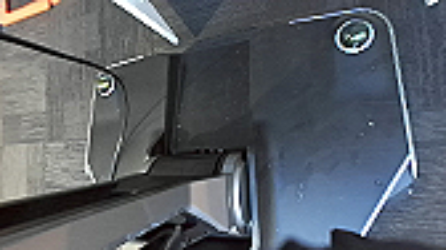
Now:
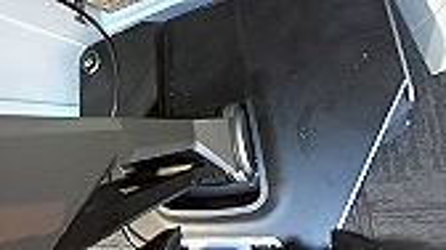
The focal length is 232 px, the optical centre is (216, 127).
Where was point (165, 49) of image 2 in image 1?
[178, 82]
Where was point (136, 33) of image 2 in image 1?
[151, 63]
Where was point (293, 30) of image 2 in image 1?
[302, 86]
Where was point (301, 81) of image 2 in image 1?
[305, 138]
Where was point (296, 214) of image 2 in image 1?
out of view
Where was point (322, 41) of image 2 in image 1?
[330, 102]
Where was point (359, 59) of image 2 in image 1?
[365, 127]
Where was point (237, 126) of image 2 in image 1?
[235, 181]
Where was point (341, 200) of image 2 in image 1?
out of view
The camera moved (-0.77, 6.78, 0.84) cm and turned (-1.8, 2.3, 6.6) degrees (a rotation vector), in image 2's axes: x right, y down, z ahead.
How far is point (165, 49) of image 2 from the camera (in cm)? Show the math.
Same point in image 1: (178, 82)
Lens distortion: small
Corrected for the turn = (178, 82) rotated by (1.8, -2.3, -6.6) degrees = (163, 79)
Shift in y = 79 − 49 = 30 px
Pixels from centre = 79 − 127 = -48 px
Depth = (focal length × move down − pixels from centre × move ahead) ÷ shift = (232 × 6.78 − (-48) × 0.84) ÷ 30 = (1572.96 − (-40.32)) ÷ 30 = 1613.28 ÷ 30 = 53.8 cm
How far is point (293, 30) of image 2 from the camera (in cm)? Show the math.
Same point in image 1: (302, 86)
Lens distortion: small
Corrected for the turn = (302, 86) rotated by (1.8, -2.3, -6.6) degrees = (286, 70)
Shift in y = 70 − 30 = 40 px
Pixels from centre = 70 − 127 = -57 px
Depth = (focal length × move down − pixels from centre × move ahead) ÷ shift = (232 × 6.78 − (-57) × 0.84) ÷ 40 = (1572.96 − (-47.88)) ÷ 40 = 1620.84 ÷ 40 = 40.5 cm
